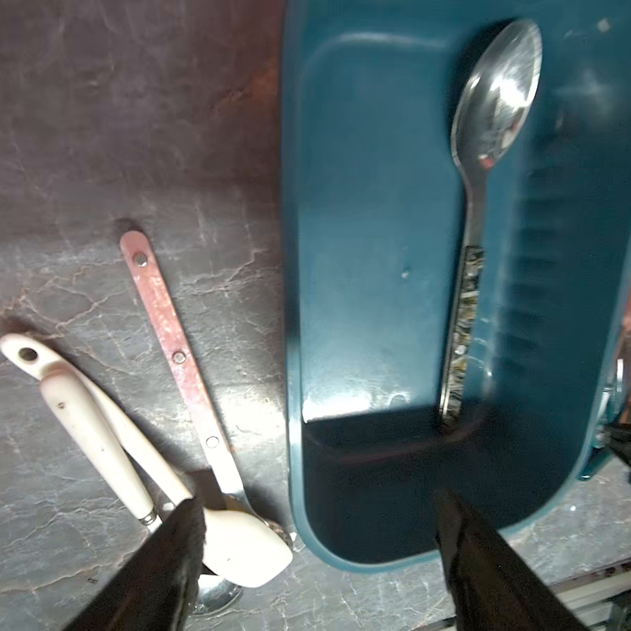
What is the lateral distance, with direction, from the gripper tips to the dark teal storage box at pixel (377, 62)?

1.0in to the right or so.

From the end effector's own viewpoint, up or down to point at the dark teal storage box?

Up in the wrist-cam view.

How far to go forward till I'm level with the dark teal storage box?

Around 5.6in forward.

